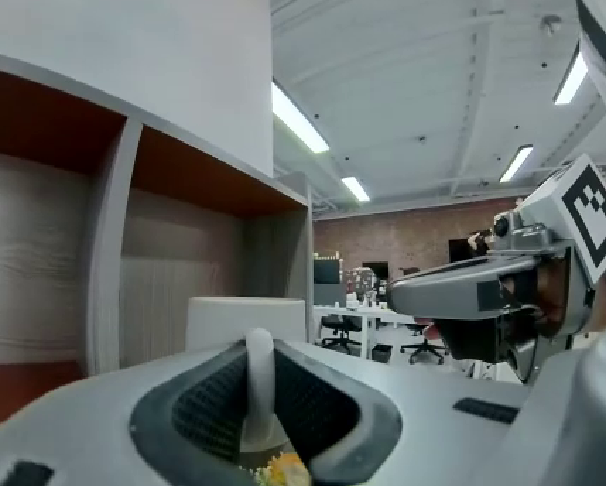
[request] How far does the handle @ (259, 376) lie from the point of view of this shot?
[reply] 10.1 centimeters
[request] Estimate the real-world distance between the handle @ (259, 376) and the shelf @ (110, 249).
[reply] 10.6 centimeters
[request] Quick one: depth of the shelf @ (110, 249)?
[reply] 8.5 centimeters
